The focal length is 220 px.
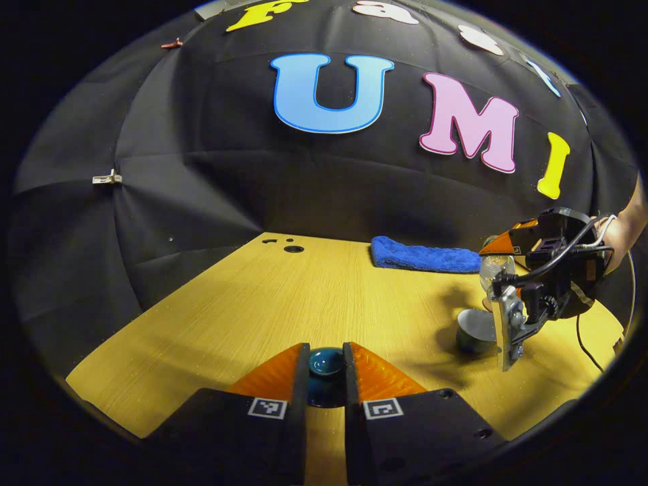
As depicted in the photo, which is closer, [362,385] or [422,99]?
[362,385]

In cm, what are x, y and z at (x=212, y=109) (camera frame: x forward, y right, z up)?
(46.3, -32.7, 45.8)

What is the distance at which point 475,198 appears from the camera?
0.524 m

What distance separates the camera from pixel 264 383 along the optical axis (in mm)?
81

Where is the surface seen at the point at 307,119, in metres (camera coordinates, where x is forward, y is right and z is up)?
(0.471, -0.041, 0.362)

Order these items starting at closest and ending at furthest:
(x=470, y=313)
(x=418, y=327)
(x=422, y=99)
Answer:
(x=470, y=313) → (x=418, y=327) → (x=422, y=99)

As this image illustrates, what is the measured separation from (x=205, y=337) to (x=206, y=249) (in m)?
0.521

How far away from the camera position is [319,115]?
1.527ft

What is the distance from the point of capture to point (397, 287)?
395 millimetres

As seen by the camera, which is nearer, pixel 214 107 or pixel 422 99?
pixel 422 99

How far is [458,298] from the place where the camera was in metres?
0.351

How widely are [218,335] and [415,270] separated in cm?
44.7

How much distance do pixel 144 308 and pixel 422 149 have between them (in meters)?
0.976

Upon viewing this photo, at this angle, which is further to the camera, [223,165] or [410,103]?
[223,165]

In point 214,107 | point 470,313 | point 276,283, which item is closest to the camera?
point 470,313

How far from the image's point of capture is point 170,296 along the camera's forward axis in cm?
27.9

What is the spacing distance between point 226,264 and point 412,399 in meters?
0.453

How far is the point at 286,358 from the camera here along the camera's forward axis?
0.110 m

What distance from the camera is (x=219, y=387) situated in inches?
5.58

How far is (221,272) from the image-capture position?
39.4cm

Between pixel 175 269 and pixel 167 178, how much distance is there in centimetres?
33.7

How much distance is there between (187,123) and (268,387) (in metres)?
0.755

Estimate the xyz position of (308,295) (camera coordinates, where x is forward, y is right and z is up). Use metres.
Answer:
(0.344, -0.025, -0.099)
